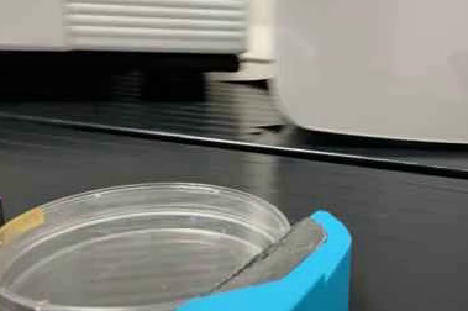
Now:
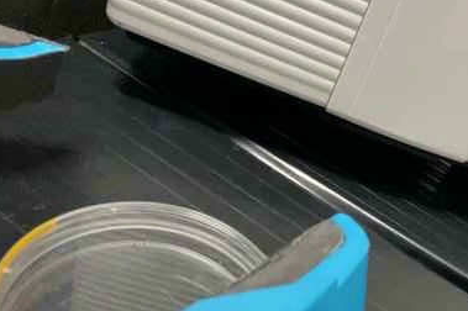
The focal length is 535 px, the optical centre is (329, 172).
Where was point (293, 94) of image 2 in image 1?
out of view
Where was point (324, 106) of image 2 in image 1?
out of view
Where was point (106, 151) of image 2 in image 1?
out of view
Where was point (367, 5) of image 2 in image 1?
out of view
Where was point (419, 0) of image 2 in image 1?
out of view
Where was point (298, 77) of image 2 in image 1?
out of view
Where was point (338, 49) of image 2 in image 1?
out of view
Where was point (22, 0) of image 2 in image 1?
out of view
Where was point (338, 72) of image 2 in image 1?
out of view
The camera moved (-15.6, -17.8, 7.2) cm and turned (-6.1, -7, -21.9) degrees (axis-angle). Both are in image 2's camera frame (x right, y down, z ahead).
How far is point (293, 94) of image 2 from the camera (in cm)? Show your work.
Match in image 1: out of view, so can't triangulate
Depth by eye ≈ 29.7 cm
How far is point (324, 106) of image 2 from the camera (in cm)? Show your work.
Match in image 1: out of view, so can't triangulate
Depth by eye ≈ 29.9 cm
